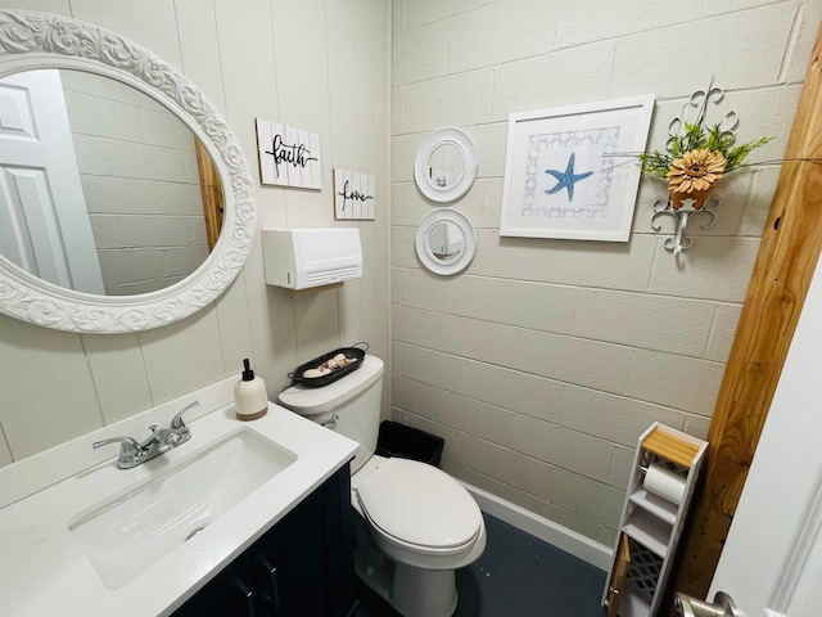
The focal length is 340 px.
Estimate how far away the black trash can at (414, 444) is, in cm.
181.4
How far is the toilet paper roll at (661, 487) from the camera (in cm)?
106.3
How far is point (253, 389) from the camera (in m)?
1.035
